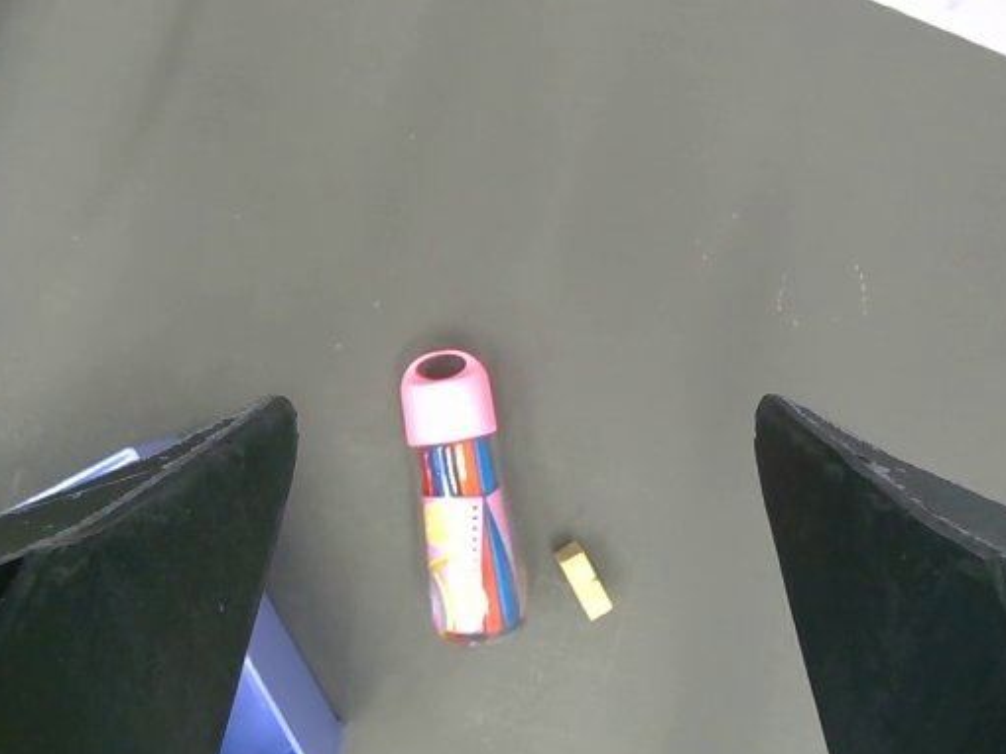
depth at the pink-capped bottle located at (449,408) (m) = 0.354
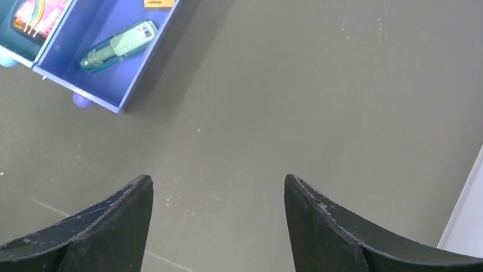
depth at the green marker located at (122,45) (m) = 0.333
